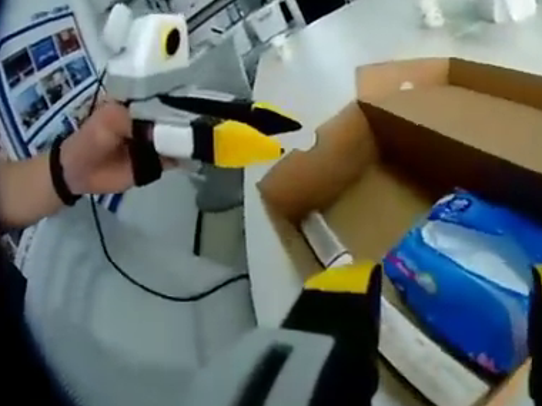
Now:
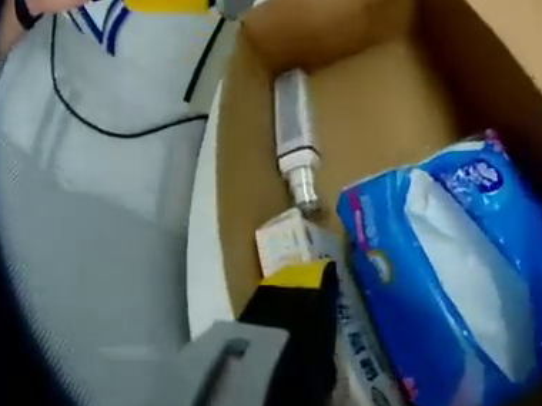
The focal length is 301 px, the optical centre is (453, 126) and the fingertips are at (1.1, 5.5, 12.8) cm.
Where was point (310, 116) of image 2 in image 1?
[336, 235]
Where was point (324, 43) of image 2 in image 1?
[323, 186]
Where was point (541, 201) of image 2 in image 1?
[504, 205]
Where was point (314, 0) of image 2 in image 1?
[306, 158]
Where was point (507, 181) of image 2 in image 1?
[475, 202]
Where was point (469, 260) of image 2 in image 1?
[478, 253]
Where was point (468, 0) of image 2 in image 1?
[408, 118]
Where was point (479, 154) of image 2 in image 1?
[455, 196]
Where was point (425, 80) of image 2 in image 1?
[403, 184]
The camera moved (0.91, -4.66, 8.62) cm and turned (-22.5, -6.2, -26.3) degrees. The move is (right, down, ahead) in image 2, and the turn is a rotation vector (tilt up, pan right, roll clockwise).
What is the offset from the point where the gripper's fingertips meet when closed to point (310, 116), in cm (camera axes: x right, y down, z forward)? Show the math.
In image 1: (336, 235)
Lens distortion: too large to triangulate
Estimated depth ≈ 20.9 cm
Right of the camera ≈ -10.8 cm
Down from the camera ≈ -0.8 cm
Offset = (right, down, depth) - fingertips = (-10.8, -0.8, 20.9) - (1.1, 5.5, 12.8) = (-11.9, -6.3, 8.1) cm
Between the fingers? no
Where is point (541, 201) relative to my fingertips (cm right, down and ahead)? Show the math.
In image 1: (504, 205)
Lens distortion: small
With the camera's turn undone = (504, 205) rotated by (22.5, 6.2, 26.3) degrees = (522, 111)
Disparity in y = 111 - 201 = -90 px
Pixels from centre = 111 - 126 = -15 px
Depth = (focal length * move down - pixels from centre * move ahead) / disparity = (301 * (-4.66) - (-15) * 8.62) / (-90) = (-1402.66 - (-129.3)) / (-90) = -1273.36 / (-90) = 14.1 cm
Right of the camera ≈ 4.3 cm
Down from the camera ≈ 3.7 cm
Offset = (right, down, depth) - fingertips = (4.3, 3.7, 14.1) - (1.1, 5.5, 12.8) = (3.2, -1.8, 1.3) cm
Between the fingers? no
